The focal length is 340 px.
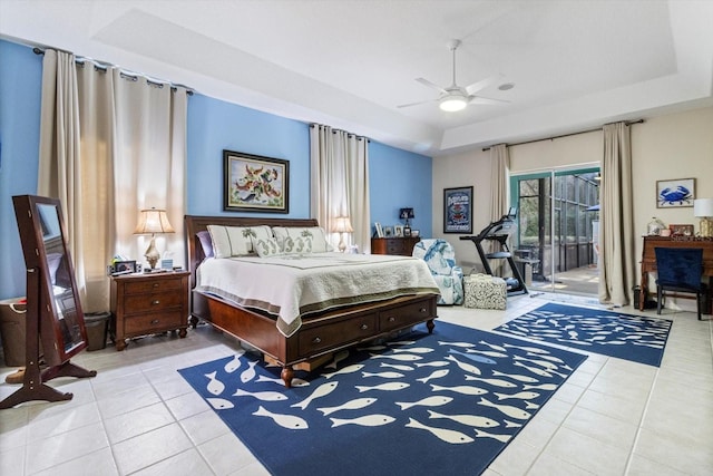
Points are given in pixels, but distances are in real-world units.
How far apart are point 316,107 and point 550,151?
4.46 metres

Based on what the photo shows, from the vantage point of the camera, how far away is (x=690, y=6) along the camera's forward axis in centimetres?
285

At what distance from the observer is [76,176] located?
3.35m

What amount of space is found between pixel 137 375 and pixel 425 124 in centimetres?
599

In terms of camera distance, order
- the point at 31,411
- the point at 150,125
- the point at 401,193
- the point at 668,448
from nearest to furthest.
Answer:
the point at 668,448 → the point at 31,411 → the point at 150,125 → the point at 401,193

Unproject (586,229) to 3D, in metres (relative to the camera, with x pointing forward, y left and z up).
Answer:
(7.04, -4.80, 0.19)

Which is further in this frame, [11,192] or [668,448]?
[11,192]

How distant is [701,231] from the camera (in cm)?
466

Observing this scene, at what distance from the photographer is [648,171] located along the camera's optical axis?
5.24 meters

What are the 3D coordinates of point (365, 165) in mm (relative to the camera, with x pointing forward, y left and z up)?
(6352, -178, 1364)

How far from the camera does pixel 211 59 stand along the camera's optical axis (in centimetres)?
375

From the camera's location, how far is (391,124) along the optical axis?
5.98 meters

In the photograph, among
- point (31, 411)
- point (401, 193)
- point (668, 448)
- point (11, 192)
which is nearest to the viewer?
point (668, 448)

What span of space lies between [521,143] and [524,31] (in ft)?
11.7

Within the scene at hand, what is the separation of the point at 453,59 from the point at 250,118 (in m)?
2.83

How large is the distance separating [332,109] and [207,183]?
210 cm

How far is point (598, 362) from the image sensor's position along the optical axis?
297 centimetres

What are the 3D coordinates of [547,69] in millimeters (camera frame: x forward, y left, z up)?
(4336, -2456, 2163)

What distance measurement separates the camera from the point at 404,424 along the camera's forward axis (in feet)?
6.72

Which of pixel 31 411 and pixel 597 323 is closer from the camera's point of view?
pixel 31 411

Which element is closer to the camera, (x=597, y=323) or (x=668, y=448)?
(x=668, y=448)

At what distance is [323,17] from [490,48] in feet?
6.28

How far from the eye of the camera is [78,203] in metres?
3.36
